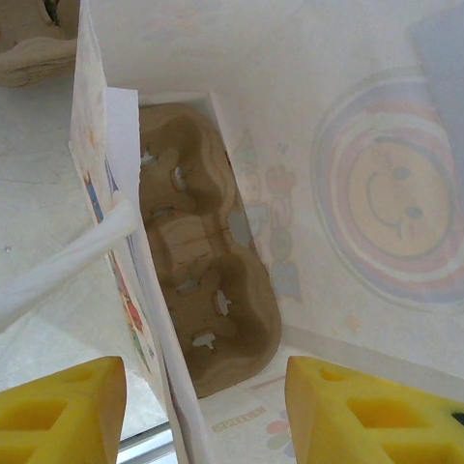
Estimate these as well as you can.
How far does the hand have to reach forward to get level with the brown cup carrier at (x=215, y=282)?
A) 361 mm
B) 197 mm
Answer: B) 197 mm
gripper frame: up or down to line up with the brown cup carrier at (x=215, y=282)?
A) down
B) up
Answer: A) down
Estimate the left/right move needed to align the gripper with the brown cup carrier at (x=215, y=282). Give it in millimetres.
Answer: 10 mm right
